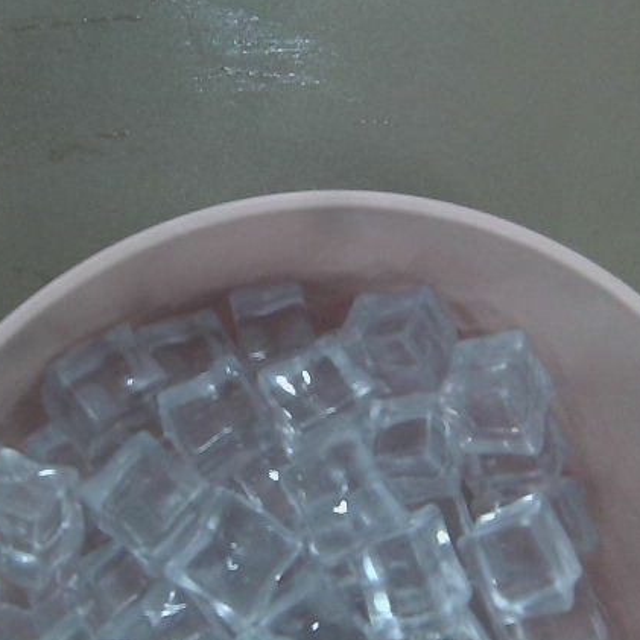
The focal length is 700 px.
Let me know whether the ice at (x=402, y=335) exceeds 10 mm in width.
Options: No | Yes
Yes
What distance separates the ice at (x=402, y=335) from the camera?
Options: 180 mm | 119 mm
180 mm
